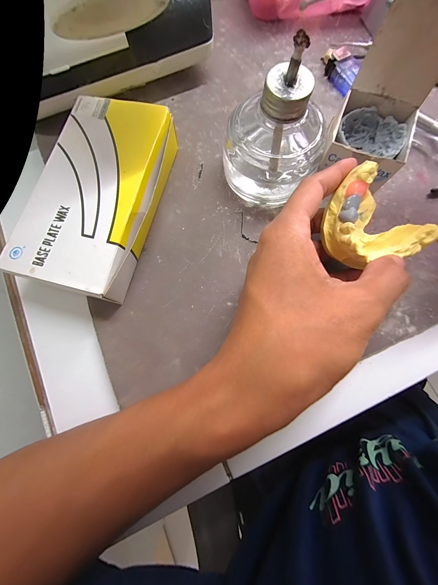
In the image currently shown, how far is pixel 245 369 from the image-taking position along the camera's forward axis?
0.284 feet

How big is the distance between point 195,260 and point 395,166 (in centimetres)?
16.1

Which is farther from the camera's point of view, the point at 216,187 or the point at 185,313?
the point at 216,187

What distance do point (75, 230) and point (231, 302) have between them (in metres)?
0.121

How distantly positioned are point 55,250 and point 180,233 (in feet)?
0.291

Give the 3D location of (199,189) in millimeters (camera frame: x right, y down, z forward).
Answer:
(-17, -90, 190)

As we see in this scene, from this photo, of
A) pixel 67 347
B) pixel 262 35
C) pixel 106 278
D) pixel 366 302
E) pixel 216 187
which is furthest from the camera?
pixel 262 35

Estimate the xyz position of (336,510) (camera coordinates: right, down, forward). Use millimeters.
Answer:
(85, 160, 155)

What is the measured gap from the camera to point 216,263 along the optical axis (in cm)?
17.5

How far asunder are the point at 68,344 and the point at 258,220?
0.180 metres

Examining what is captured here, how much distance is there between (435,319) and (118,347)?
0.240 m

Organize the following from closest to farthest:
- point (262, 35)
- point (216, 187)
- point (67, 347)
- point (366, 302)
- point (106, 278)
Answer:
1. point (366, 302)
2. point (106, 278)
3. point (67, 347)
4. point (216, 187)
5. point (262, 35)

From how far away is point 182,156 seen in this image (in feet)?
0.646

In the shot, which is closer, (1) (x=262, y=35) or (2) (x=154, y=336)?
(2) (x=154, y=336)

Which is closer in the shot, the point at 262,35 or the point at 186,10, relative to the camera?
the point at 186,10

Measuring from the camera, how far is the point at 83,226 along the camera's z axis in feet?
0.479

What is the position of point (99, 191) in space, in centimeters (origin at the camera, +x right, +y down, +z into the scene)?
(-8.6, -7.1, 15.3)

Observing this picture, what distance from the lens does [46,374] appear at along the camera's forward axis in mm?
156

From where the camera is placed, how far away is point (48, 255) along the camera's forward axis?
0.142 metres

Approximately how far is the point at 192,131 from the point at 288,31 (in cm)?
16.0

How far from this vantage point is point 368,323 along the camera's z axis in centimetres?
8.9

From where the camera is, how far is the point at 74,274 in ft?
0.453

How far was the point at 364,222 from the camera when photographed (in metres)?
0.141
